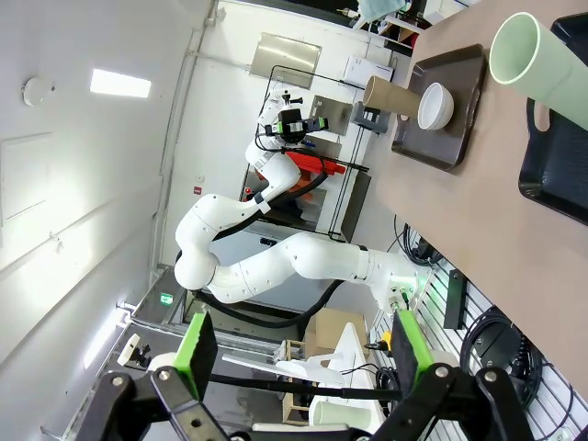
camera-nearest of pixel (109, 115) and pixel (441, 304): pixel (441, 304)
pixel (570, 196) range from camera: 1.1 feet
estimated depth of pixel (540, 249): 1.2 feet
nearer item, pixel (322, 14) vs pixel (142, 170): pixel (142, 170)
